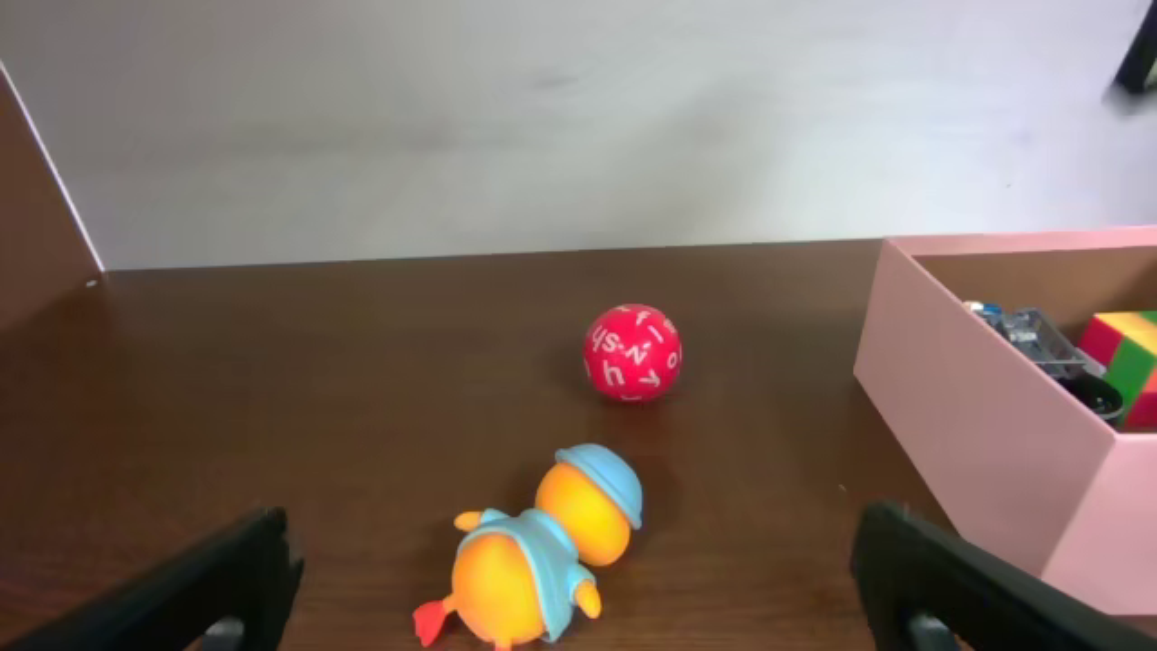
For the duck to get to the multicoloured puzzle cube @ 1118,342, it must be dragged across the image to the right.
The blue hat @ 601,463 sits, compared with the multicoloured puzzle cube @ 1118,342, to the left in the photo.
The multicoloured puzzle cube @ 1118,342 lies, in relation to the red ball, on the right side of it in the image.
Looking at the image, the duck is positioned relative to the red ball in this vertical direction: down.
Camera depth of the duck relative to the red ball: closer.
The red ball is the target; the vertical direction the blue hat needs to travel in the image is up.
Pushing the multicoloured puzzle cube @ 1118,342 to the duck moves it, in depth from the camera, closer
